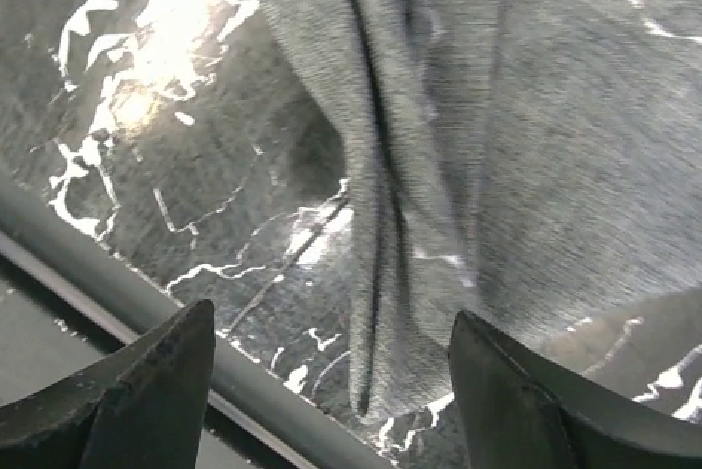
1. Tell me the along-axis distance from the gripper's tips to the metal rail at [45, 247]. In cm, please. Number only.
6.8
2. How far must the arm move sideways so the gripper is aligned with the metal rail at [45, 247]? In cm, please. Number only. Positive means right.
-11.3
